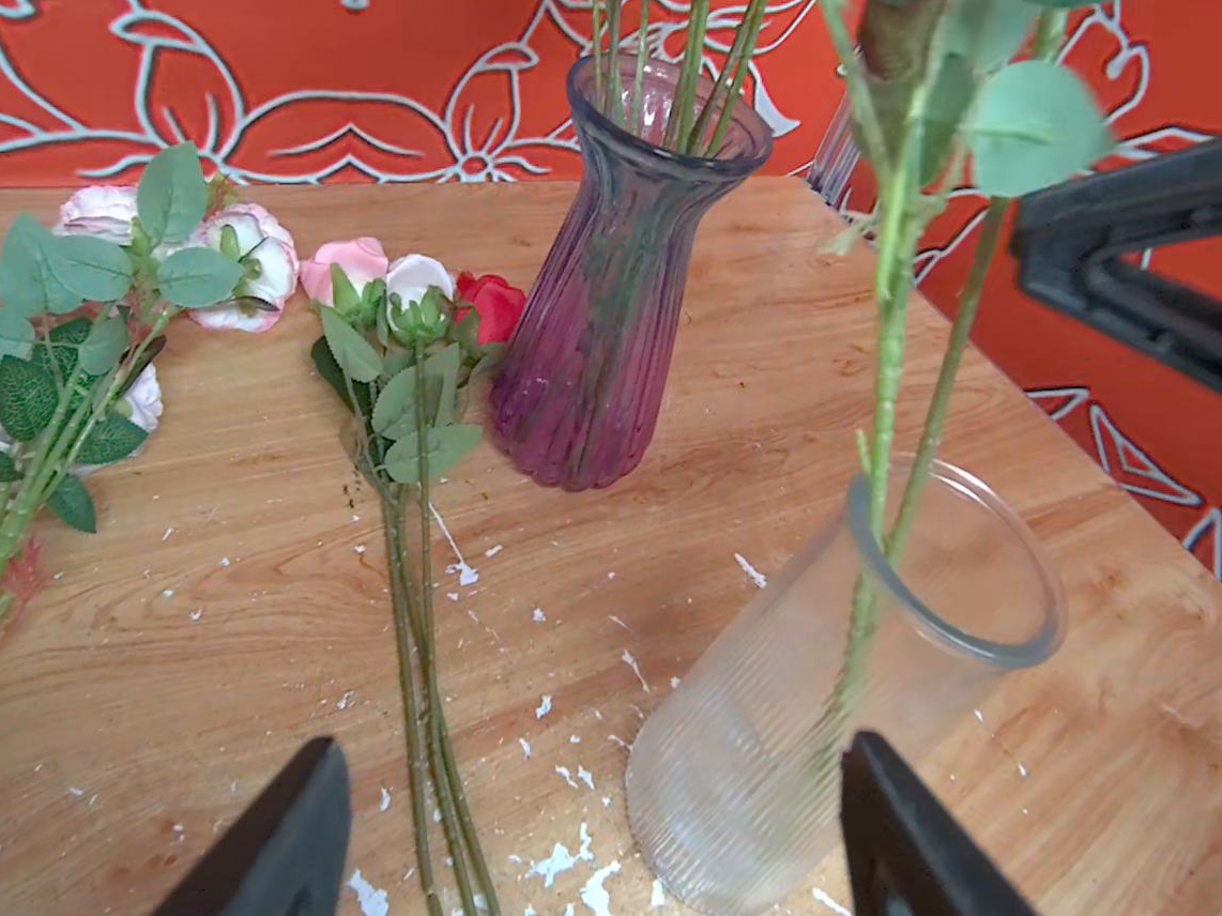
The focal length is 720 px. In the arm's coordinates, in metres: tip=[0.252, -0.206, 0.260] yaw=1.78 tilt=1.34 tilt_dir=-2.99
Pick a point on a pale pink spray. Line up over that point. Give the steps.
Pale pink spray: at (24, 410)
Spot straight below the gripper: below the image
Offset right in the image ~ -0.216 m
Offset up in the image ~ 0.202 m
Image right, in the arm's axes = (cos(yaw), sin(yaw)) = (cos(1.78), sin(1.78)) = (-0.208, 0.978)
Image up, in the arm's axes = (-sin(yaw), cos(yaw)) = (-0.978, -0.208)
Move = offset right * image right + offset up * image up = -0.216 * (-0.208, 0.978) + 0.202 * (-0.978, -0.208) = (-0.153, -0.253) m
New position = tip + move = (0.252, -0.206) + (-0.153, -0.253) = (0.099, -0.459) m
Length of the move = sqrt((-0.153)**2 + (-0.253)**2) = 0.296 m
Lined up before moving (within 0.02 m)? 0.296 >= 0.02, so no
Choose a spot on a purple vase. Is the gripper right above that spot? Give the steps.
Purple vase: at (590, 320)
Spot straight below the gripper: below the image
Offset right in the image ~ 0.037 m
Offset up in the image ~ 0.259 m
Image right, in the arm's axes = (cos(yaw), sin(yaw)) = (cos(1.78), sin(1.78)) = (-0.208, 0.978)
Image up, in the arm's axes = (-sin(yaw), cos(yaw)) = (-0.978, -0.208)
Move = offset right * image right + offset up * image up = 0.037 * (-0.208, 0.978) + 0.259 * (-0.978, -0.208) = (-0.261, -0.018) m
New position = tip + move = (0.252, -0.206) + (-0.261, -0.018) = (-0.009, -0.224) m
Length of the move = sqrt((-0.261)**2 + (-0.018)**2) = 0.262 m
Lined up (within 0.02 m)? 0.262 >= 0.02, so no
